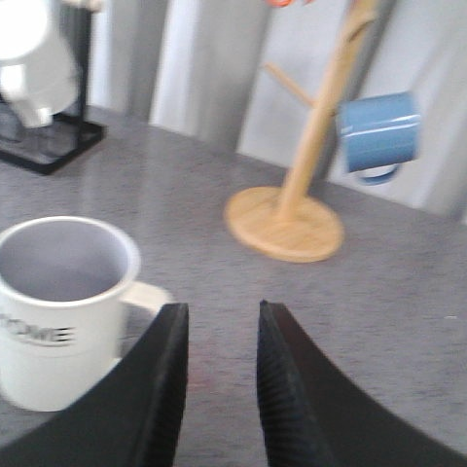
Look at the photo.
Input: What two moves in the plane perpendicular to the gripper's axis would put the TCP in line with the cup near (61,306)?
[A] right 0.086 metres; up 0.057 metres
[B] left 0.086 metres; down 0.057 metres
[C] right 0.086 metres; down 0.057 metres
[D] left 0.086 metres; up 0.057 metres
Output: [B] left 0.086 metres; down 0.057 metres
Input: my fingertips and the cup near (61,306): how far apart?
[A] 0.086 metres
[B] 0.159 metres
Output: [B] 0.159 metres
